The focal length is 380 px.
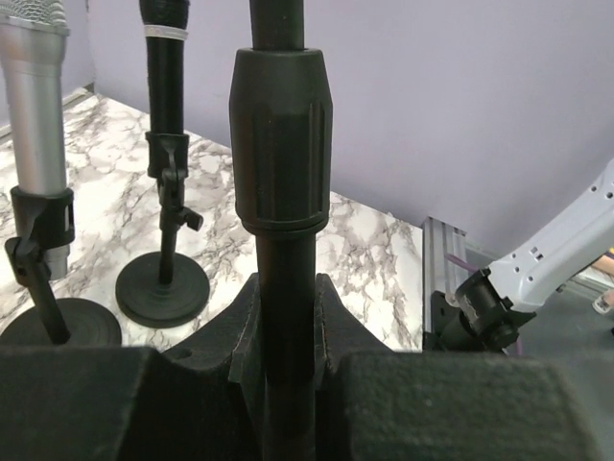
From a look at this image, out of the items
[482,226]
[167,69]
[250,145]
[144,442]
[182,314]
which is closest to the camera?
[144,442]

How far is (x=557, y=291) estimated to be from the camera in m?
0.770

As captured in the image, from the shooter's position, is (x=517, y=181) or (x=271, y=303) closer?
(x=271, y=303)

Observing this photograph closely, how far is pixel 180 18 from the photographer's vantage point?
345 mm

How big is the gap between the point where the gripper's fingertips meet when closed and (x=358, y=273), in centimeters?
48.5

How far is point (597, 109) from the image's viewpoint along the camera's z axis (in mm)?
603

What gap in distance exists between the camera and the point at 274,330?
0.094 meters

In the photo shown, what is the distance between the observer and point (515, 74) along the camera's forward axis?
1.961ft

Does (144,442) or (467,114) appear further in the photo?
(467,114)

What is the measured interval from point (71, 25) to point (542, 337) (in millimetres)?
999

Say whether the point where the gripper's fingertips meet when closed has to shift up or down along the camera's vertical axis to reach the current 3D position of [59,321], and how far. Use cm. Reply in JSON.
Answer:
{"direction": "down", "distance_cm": 6.4}

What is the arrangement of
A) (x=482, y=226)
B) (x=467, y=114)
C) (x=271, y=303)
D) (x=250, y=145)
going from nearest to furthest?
(x=250, y=145), (x=271, y=303), (x=467, y=114), (x=482, y=226)

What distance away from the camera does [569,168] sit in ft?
2.198

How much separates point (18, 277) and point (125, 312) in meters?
0.162

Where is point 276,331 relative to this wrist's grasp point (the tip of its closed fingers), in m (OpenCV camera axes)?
(-0.002, 0.007, -0.050)

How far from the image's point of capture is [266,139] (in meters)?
0.085

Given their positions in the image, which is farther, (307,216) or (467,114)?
(467,114)

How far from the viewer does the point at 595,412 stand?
0.575 m

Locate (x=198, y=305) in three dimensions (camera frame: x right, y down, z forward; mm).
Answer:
(-141, 89, 473)

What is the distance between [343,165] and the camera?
76.4 centimetres

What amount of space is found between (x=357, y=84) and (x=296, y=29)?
2.044ft

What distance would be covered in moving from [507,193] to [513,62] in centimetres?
24.3

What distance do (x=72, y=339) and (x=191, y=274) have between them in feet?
0.504

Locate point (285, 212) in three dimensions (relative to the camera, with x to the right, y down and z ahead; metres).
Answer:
(-0.006, -0.006, 0.094)

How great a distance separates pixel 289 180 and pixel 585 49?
26.85 inches

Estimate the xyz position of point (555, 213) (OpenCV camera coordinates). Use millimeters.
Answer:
(480, -42, 728)

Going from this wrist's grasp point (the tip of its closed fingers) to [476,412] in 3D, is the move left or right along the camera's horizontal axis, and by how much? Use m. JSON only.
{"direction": "right", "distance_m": 0.021}
